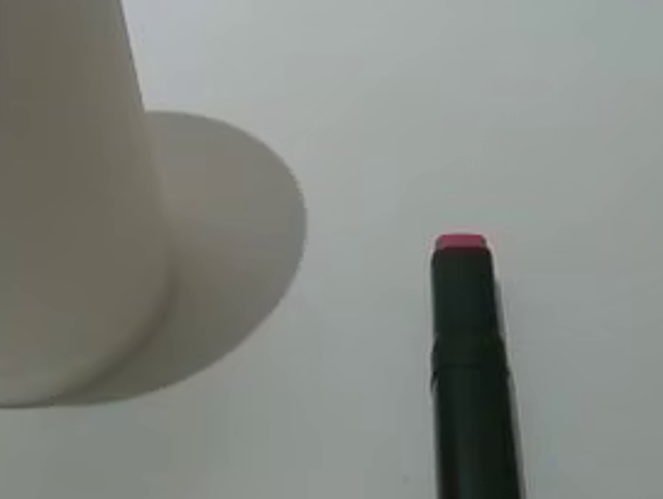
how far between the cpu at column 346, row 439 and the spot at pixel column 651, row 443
not found
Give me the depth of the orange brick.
not found
